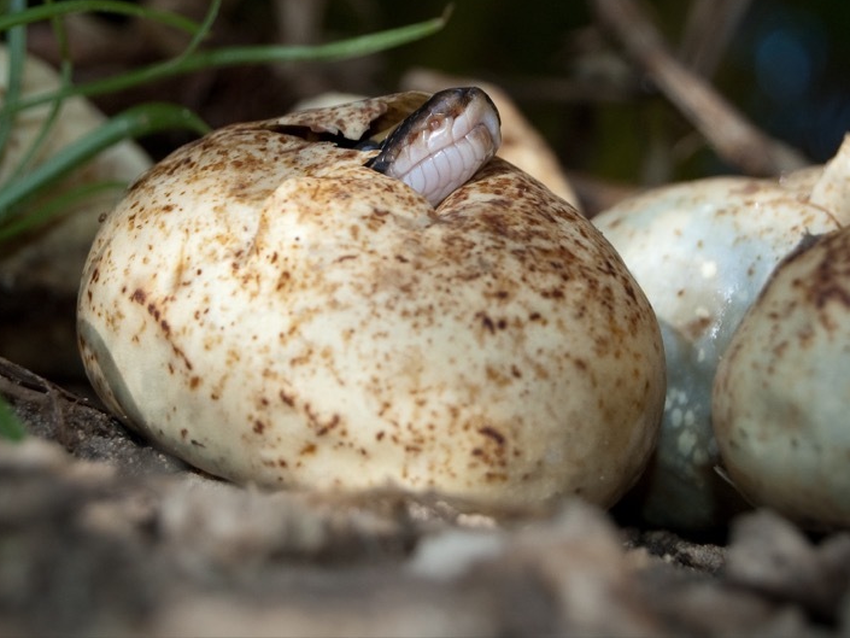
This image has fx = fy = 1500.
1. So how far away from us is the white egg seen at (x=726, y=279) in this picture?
17.1 centimeters
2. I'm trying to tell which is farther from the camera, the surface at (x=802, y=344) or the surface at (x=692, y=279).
The surface at (x=692, y=279)
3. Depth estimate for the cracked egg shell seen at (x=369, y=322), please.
14.1 centimeters
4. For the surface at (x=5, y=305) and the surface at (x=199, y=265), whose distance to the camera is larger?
The surface at (x=5, y=305)
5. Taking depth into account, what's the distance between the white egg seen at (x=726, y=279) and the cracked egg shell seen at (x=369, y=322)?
5.0 centimeters
